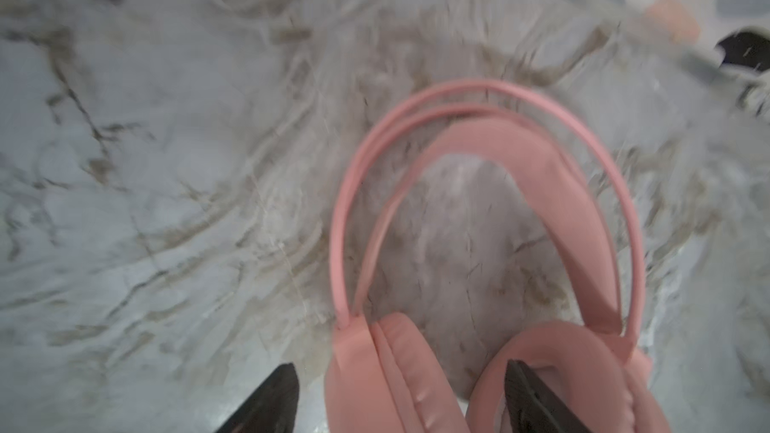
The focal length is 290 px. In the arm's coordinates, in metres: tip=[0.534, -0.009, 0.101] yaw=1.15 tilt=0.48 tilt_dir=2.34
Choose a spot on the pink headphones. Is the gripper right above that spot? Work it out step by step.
Pink headphones: pixel (393, 409)
Where the gripper would land: (386, 339)
Gap right in the picture ≈ 0.000 m
Gap up in the picture ≈ -0.019 m
Picture right, in the arm's axes = (cos(yaw), sin(yaw)) = (cos(1.15), sin(1.15)) = (0.408, 0.913)
Picture up, in the arm's axes = (-sin(yaw), cos(yaw)) = (-0.913, 0.408)
Move = gap right × picture right + gap up × picture up = 0.000 × (0.408, 0.913) + (-0.019) × (-0.913, 0.408) = (0.017, -0.008) m
Goal = tip + move = (0.534, -0.009) + (0.017, -0.008) = (0.551, -0.017) m
Distance to move = √(0.017² + (-0.008)²) = 0.019 m
Lined up (within 0.02 m)? 0.019 < 0.02, so yes
